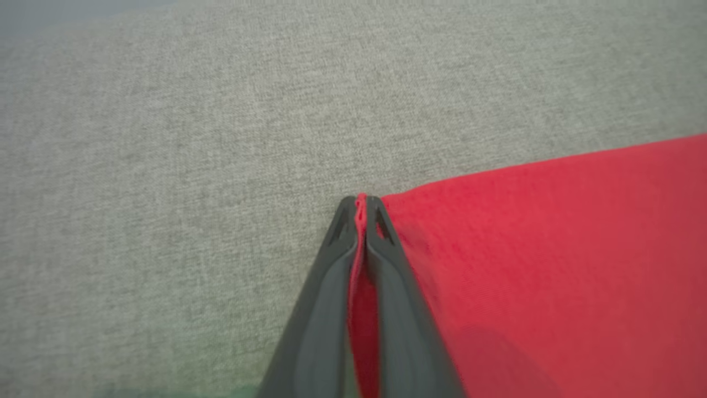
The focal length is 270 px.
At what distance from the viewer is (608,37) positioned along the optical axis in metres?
0.131

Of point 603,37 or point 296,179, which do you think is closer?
point 296,179

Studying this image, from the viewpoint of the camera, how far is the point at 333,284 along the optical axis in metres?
0.068

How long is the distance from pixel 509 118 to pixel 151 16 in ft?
0.595

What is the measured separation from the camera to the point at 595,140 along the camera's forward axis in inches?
4.30

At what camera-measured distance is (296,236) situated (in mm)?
94

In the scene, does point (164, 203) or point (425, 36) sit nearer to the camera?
point (164, 203)

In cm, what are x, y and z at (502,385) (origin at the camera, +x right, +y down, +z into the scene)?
(4.5, 5.9, 8.0)

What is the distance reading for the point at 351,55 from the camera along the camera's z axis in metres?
0.122

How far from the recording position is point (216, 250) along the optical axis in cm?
9.2

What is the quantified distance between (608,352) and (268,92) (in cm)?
15.3

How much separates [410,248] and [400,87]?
6.8 cm

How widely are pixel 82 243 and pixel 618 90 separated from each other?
22.9 centimetres

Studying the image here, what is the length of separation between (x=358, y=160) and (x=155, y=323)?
0.087m

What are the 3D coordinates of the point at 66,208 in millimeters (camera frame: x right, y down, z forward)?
(-107, 7, 96)

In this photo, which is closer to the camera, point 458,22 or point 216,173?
point 216,173

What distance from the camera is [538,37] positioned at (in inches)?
5.08

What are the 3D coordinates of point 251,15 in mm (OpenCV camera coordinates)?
(-50, -87, 132)

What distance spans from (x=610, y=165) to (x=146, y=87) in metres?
0.196

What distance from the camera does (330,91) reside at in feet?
0.375

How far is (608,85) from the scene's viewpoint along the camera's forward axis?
11.9cm
